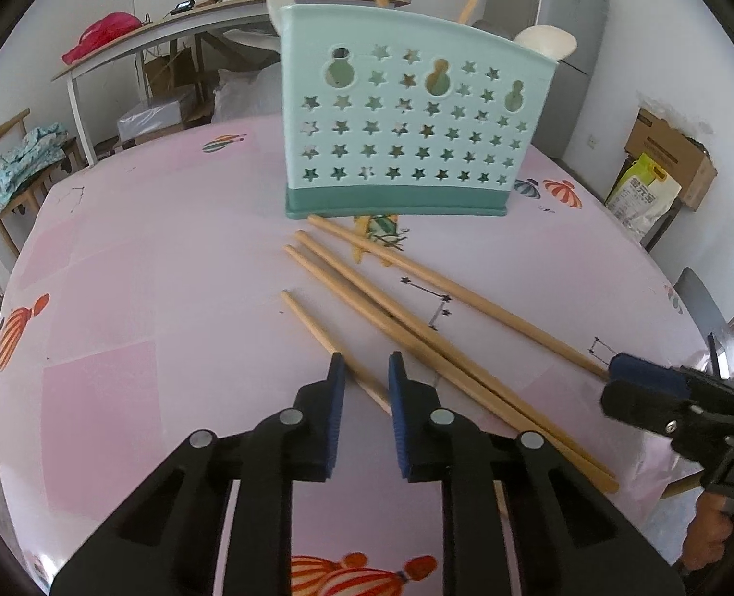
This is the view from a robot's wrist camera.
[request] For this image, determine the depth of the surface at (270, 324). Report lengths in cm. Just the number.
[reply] 14.2
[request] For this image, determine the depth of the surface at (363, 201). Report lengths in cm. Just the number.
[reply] 19.8
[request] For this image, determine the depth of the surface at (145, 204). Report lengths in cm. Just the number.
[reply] 19.7
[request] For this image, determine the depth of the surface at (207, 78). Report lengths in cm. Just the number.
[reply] 121.2
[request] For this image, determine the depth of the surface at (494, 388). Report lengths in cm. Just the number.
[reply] 12.6
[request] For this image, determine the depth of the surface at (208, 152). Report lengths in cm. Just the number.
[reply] 26.0
